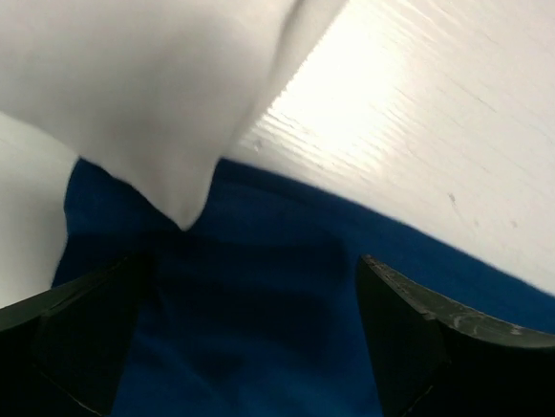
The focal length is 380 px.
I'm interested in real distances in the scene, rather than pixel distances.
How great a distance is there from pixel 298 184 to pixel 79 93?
0.086m

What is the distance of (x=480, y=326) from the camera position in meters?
0.078

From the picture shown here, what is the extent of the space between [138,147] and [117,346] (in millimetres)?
66

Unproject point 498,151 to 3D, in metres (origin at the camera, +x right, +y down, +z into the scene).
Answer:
(0.097, -0.025, 0.168)

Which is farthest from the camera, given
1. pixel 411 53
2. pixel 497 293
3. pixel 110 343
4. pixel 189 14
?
pixel 497 293

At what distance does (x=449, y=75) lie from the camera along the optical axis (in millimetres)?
156

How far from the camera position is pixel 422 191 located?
0.167m

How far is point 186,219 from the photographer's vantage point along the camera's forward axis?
120mm

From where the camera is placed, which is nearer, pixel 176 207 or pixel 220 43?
pixel 220 43

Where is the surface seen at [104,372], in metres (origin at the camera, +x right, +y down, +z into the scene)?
(-0.053, 0.050, 0.110)

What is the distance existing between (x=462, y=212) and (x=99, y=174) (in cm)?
15.5

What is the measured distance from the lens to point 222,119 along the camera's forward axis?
0.103 m

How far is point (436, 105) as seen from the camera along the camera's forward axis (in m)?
0.158

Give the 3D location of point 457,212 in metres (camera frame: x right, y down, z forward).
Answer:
(0.081, 0.002, 0.173)

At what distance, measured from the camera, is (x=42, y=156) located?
13.7 cm

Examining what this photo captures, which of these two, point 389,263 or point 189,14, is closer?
point 189,14

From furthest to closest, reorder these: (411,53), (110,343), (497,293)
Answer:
(497,293), (411,53), (110,343)

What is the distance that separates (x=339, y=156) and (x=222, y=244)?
0.060 metres

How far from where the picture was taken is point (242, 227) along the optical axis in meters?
0.149

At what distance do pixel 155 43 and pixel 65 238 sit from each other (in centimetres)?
9.3

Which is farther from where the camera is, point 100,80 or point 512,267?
point 512,267

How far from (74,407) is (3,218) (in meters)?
0.087

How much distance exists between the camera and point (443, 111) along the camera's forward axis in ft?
0.523
